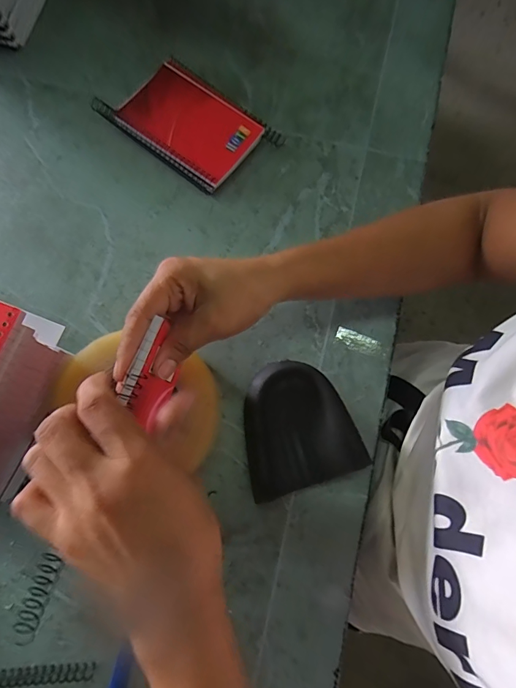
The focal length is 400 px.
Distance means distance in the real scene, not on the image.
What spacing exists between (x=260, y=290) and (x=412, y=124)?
0.293m

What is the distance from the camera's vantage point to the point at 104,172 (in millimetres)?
412

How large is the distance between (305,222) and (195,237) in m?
0.111

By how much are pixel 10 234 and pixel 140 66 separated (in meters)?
0.226

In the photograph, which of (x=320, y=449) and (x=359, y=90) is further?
(x=359, y=90)

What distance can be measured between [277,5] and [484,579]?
556 millimetres

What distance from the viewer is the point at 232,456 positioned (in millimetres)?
354

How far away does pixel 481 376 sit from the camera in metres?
0.235

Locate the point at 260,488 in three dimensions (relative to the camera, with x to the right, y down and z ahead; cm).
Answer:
(0.2, 11.9, 33.0)

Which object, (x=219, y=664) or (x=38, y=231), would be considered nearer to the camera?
(x=219, y=664)

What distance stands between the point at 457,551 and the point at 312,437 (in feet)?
0.464

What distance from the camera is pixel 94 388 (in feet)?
0.687

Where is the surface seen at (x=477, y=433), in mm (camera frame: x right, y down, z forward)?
(127, 52, 231)

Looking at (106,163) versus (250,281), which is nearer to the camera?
(250,281)

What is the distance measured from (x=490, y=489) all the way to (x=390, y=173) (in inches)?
12.59

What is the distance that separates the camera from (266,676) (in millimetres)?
319

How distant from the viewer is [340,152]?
1.356 ft

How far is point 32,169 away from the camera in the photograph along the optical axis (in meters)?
0.416

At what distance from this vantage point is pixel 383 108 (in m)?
0.419

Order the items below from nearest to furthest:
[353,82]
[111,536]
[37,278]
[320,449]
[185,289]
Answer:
1. [111,536]
2. [185,289]
3. [320,449]
4. [37,278]
5. [353,82]

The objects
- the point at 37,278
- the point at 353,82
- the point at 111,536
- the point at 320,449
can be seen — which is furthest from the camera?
the point at 353,82

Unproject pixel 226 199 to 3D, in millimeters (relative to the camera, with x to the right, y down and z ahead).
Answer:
(-32, -146, 403)

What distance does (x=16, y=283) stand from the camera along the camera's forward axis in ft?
1.272
